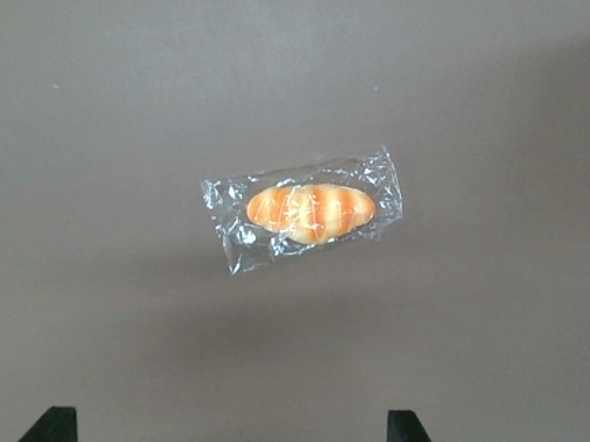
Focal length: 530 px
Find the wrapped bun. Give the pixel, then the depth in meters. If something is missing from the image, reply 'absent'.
(310,210), 0.53 m

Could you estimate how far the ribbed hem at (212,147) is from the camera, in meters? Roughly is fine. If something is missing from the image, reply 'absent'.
absent

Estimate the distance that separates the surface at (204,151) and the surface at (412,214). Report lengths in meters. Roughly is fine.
0.23 m

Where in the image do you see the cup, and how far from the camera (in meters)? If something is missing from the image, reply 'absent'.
absent

